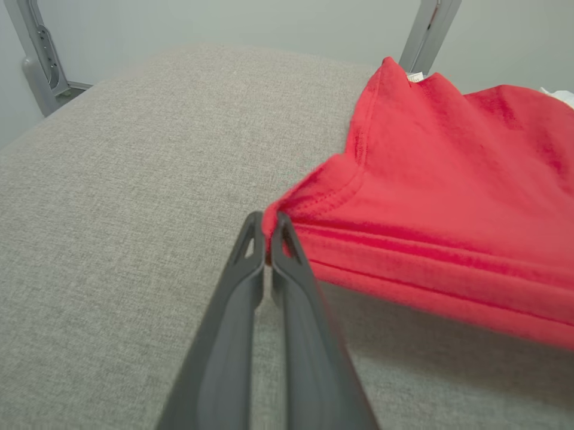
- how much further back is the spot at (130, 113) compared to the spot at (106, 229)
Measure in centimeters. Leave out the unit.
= 8
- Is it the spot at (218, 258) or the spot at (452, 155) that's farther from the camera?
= spot at (452, 155)
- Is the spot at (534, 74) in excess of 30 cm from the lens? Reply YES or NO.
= YES
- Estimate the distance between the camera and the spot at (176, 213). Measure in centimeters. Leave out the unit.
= 18
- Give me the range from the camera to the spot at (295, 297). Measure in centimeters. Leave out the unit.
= 7
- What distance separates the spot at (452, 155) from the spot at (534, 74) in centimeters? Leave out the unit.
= 65
